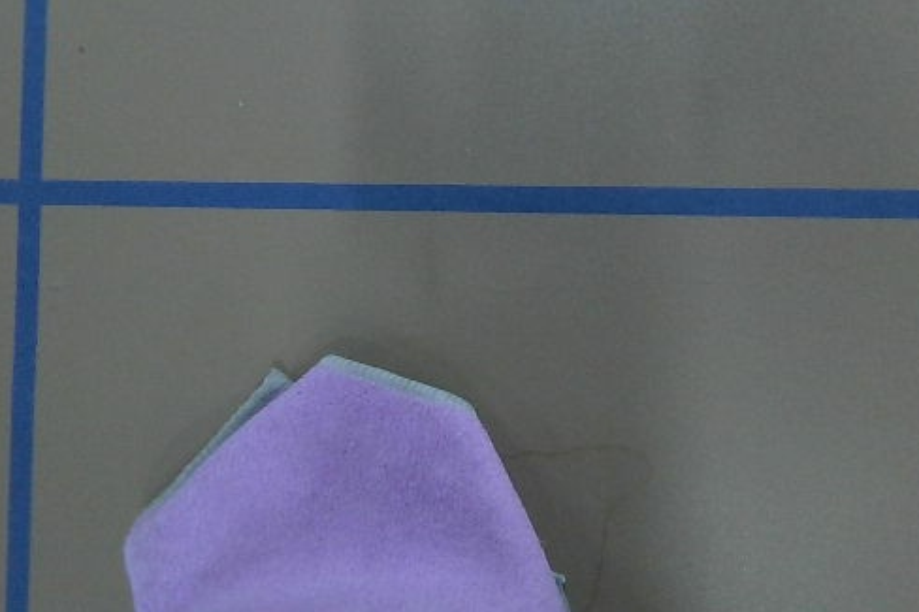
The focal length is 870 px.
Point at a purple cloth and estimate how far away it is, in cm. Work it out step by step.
Location: (347, 569)
Edges: (128, 539), (535, 539)
Apparent size = 535 - 128 = 407 px
True size ≈ 14.7 cm
Depth = focal length · true size / apparent size = 870 · 14.7 / 407 = 31.4 cm
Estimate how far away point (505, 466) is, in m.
0.323
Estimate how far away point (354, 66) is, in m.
0.333
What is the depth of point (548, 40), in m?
0.322
